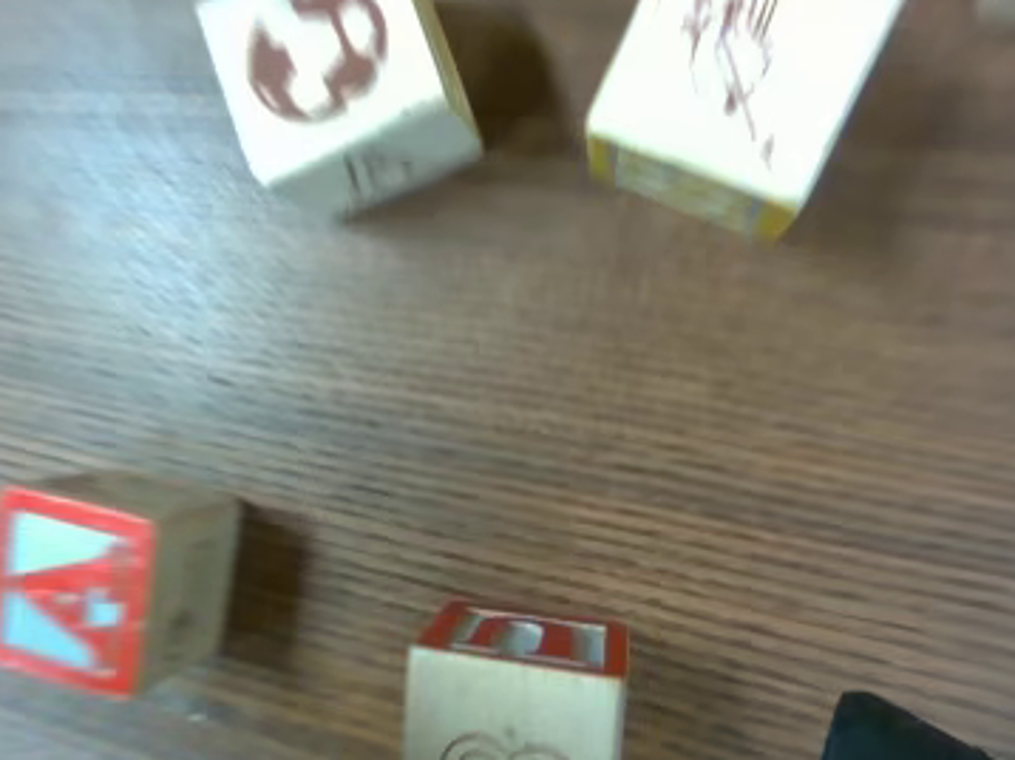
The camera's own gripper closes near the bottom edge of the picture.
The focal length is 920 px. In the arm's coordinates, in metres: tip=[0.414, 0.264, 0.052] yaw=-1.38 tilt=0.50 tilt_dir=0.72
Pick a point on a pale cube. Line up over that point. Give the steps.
Pale cube: pixel (517, 744)
Where the gripper would land: (442, 651)
Offset right in the image ≈ 0.011 m
Offset up in the image ≈ -0.011 m
Image right, in the arm's axes = (cos(yaw), sin(yaw)) = (cos(-1.38), sin(-1.38)) = (0.190, -0.982)
Image up, in the arm's axes = (-sin(yaw), cos(yaw)) = (0.982, 0.190)
Move = offset right * image right + offset up * image up = 0.011 * (0.190, -0.982) + (-0.011) * (0.982, 0.190) = (-0.009, -0.013) m
Target = tip + move = (0.414, 0.264) + (-0.009, -0.013) = (0.405, 0.251) m
Distance to move = sqrt((-0.009)^2 + (-0.013)^2) = 0.016 m
Lined up before the move (within 0.02 m)? 0.016 < 0.02, so yes
